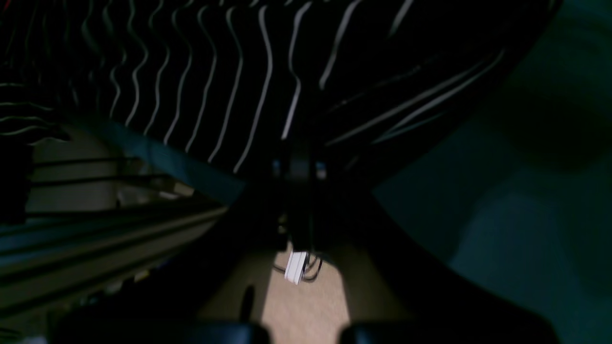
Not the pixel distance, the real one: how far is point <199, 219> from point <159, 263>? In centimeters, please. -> 7.2 centimeters
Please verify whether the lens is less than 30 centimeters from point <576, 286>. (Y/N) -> Y
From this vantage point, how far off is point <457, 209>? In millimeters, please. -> 138 millimeters
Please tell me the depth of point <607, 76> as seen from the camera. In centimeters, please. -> 11.5 centimeters
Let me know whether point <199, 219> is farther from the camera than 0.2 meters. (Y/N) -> Y
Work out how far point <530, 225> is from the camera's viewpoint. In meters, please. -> 0.127 meters
